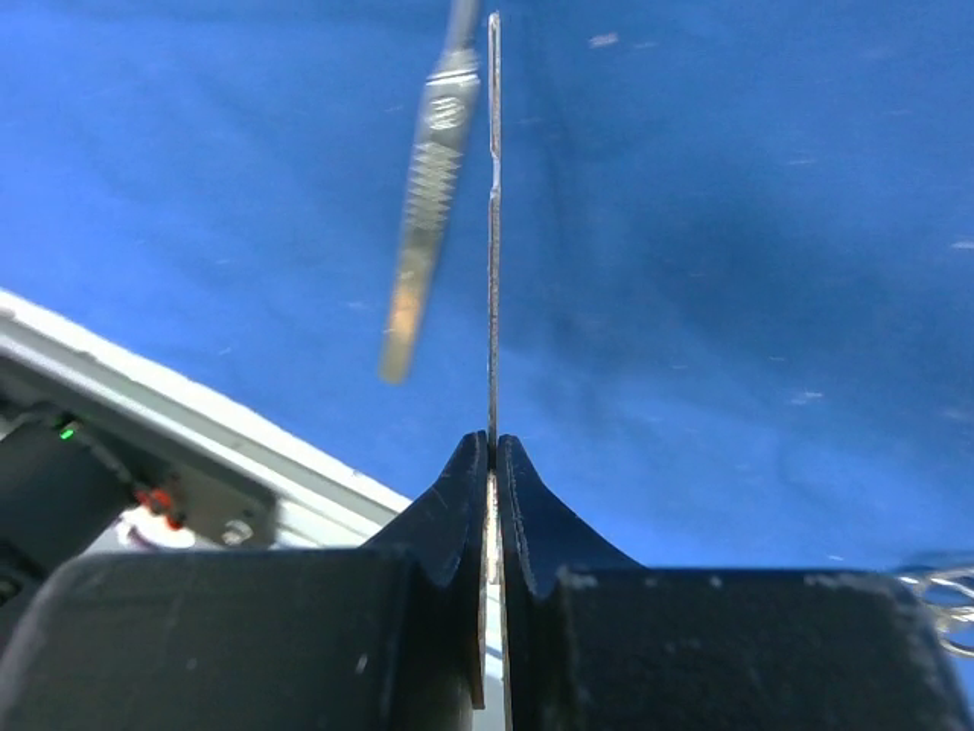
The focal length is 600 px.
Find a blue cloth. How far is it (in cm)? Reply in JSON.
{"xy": [738, 293], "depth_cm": 13.5}
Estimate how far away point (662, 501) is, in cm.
19.0
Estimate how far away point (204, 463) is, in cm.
27.8
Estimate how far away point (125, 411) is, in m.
0.277
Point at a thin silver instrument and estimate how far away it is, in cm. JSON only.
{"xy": [451, 90], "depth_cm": 12.8}
